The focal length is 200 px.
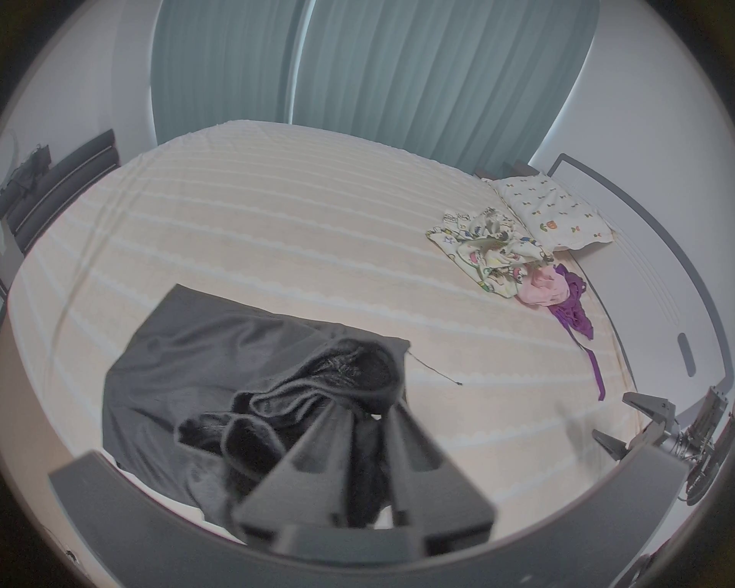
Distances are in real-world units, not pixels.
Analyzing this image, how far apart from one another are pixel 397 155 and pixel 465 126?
744 millimetres

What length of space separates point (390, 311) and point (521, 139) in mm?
1781

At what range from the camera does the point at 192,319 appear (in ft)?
0.565

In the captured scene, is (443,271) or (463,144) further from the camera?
(463,144)

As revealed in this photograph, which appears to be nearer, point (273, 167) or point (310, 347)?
point (310, 347)

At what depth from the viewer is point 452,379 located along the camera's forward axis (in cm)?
22.8

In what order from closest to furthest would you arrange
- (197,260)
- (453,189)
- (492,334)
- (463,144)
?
(197,260)
(492,334)
(453,189)
(463,144)

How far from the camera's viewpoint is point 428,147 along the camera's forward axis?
119.4 cm

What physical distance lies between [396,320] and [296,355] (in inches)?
5.34

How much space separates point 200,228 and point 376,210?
0.351 metres

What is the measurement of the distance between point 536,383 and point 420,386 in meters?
0.226

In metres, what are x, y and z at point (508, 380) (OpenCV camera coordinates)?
(0.212, 0.129, 0.244)

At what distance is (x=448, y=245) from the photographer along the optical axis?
380 millimetres

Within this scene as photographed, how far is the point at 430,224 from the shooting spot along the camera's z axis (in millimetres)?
448

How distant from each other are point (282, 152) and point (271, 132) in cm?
35.6

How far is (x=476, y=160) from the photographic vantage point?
1218mm

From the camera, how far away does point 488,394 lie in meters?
0.224

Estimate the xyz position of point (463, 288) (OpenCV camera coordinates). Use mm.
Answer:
(173, -10, 336)

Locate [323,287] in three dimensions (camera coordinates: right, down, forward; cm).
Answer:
(-5.8, -0.9, 26.2)

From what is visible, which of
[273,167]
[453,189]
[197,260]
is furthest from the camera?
[453,189]

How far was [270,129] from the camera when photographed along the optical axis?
73.5 centimetres

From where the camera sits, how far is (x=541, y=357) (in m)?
0.287
